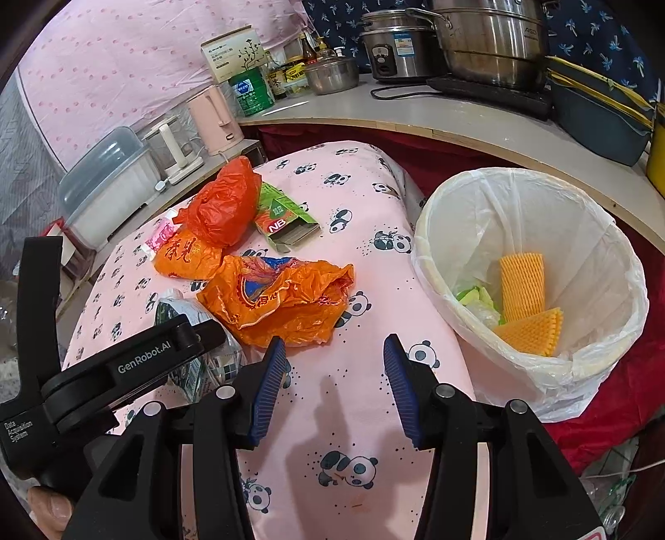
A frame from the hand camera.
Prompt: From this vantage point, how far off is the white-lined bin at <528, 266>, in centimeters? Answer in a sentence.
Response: The white-lined bin at <528, 266> appears at a camera distance of 28.4 cm.

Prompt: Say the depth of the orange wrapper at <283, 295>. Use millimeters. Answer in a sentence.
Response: The range from the camera to the orange wrapper at <283, 295> is 179 mm.

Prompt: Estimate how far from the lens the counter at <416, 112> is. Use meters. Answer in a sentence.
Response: The camera is separated from the counter at <416, 112> by 0.377 m.

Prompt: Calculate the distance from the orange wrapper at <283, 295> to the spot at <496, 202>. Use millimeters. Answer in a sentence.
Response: Taking depth into account, the orange wrapper at <283, 295> and the spot at <496, 202> are 277 mm apart.

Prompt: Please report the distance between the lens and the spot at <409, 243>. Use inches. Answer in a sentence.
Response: The spot at <409, 243> appears at a camera distance of 8.8 in.

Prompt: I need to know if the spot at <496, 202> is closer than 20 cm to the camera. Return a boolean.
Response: false

